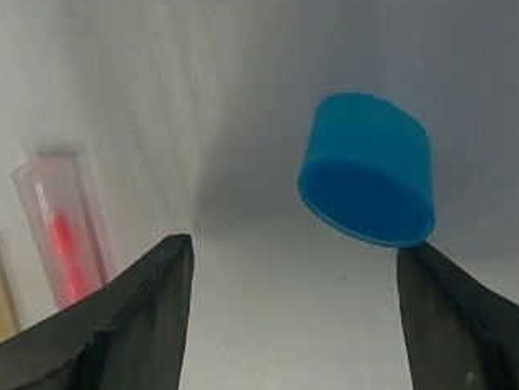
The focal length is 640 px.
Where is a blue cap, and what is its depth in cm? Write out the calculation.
Location: (367, 167)
Endpoints: (304, 152), (433, 185)
Size in the image = sqrt((433 - 304)^2 + (185 - 152)^2) = 133 px
True size: about 2.6 cm
Distance = focal length * true size / size in the image = 640 * 2.6 / 133 = 12.5 cm
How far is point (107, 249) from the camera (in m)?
0.164
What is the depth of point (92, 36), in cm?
13.9
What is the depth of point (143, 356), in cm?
10.4
